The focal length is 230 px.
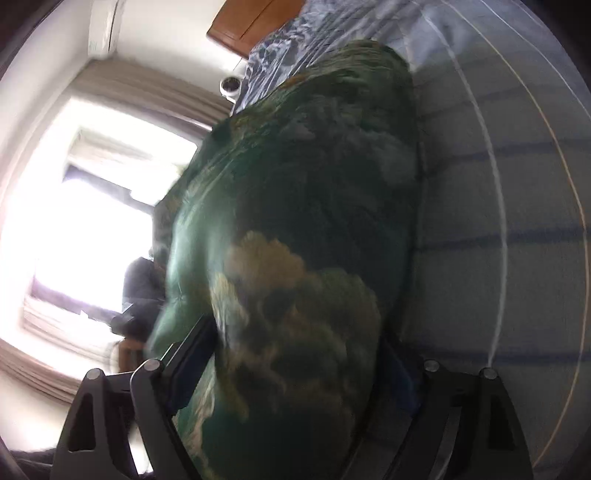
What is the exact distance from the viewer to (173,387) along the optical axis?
61 millimetres

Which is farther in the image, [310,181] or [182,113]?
[182,113]

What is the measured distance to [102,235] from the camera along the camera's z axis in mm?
1851

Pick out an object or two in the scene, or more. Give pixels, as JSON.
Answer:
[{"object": "striped sheet", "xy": [498, 221]}, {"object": "brown wooden board", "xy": [251, 26]}, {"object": "bright window", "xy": [85, 221]}]

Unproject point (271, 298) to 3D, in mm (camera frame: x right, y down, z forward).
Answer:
(-7, 16, 82)

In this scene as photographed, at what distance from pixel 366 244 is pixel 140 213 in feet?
8.971

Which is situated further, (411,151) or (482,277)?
(411,151)

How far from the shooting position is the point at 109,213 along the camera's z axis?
1.915 meters

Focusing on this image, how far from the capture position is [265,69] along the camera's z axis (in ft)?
3.041

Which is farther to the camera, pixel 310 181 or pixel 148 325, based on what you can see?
pixel 148 325

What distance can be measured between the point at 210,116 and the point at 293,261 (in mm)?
2397

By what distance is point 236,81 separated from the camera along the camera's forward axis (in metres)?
1.563

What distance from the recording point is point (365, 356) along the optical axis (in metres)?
0.082

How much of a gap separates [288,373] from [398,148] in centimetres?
11.9

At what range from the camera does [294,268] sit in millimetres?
83

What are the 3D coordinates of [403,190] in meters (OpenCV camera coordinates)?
(0.057, -0.032, 0.100)

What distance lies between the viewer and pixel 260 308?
8.2cm

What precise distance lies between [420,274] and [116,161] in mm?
3158
